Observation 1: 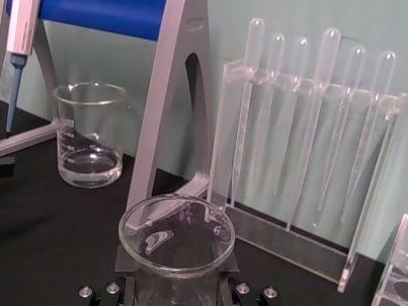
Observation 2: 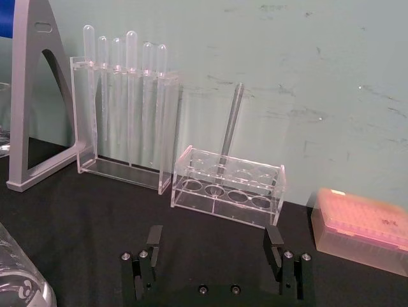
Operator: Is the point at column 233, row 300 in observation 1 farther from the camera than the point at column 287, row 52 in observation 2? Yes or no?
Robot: No
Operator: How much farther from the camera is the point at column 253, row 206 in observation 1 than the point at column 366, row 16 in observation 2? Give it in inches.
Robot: 8
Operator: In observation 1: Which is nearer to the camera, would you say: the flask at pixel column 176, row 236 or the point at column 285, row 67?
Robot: flask at pixel column 176, row 236
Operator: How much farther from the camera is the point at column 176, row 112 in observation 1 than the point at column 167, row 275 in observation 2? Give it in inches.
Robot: 10
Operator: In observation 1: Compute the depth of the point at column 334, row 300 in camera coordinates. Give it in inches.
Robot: 15
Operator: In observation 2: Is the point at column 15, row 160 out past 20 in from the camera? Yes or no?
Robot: No
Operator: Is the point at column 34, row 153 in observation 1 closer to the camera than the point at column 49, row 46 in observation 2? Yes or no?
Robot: No
